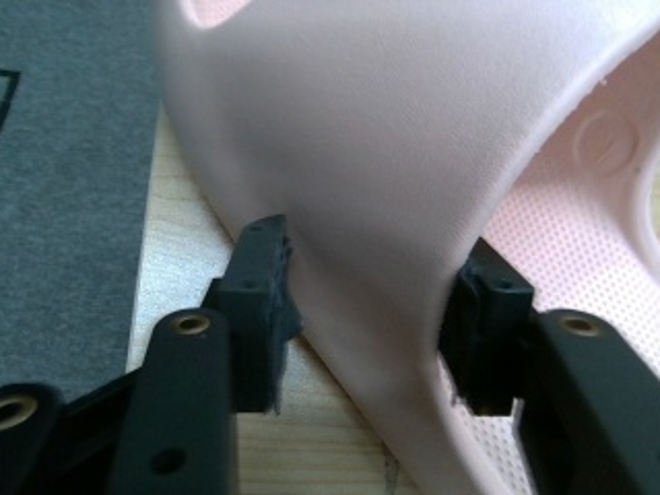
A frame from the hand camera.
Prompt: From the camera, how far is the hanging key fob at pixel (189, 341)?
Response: I'd need a view that shows the hanging key fob, and this one doesn't.

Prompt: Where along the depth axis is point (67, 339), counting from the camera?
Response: 74.4 cm

